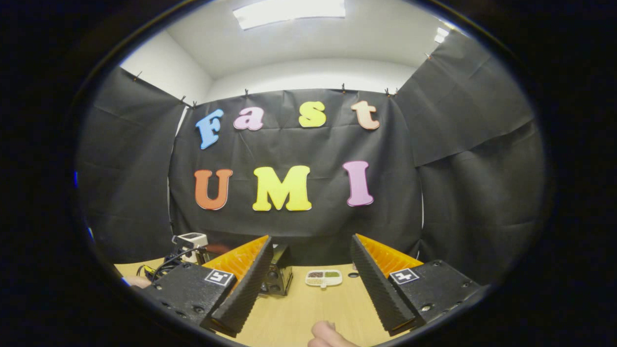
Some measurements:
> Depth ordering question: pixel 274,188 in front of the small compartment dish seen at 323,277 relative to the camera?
No.
